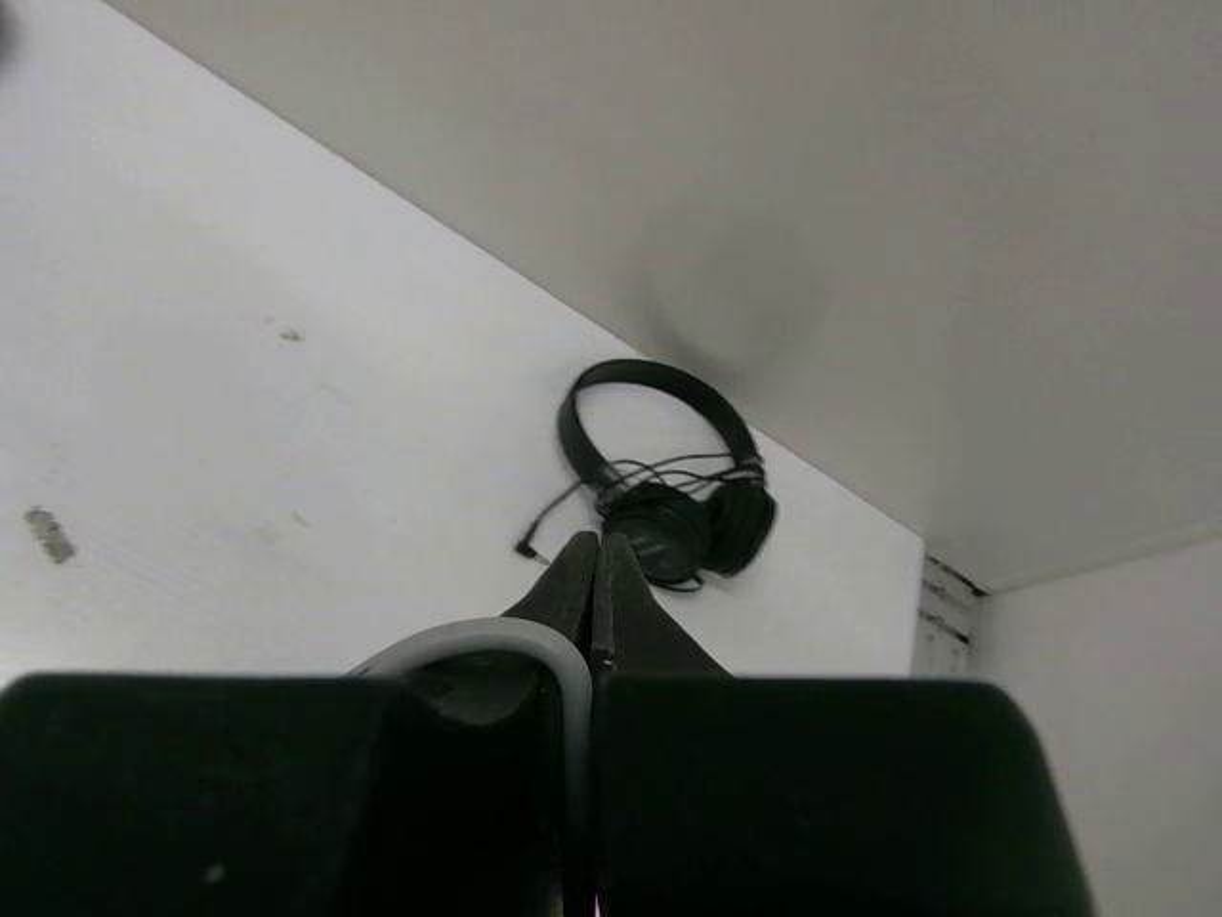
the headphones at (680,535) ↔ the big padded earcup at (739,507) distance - 5.0 cm
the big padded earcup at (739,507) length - 6.0 cm
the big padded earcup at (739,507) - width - 3.8 cm
